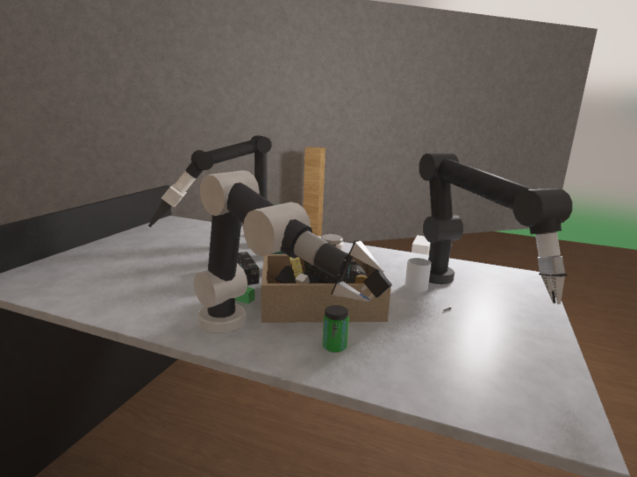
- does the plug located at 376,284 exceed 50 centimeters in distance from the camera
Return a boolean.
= True
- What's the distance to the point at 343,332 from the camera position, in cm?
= 110
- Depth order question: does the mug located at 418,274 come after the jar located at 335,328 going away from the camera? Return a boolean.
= True
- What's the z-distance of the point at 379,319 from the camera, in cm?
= 128
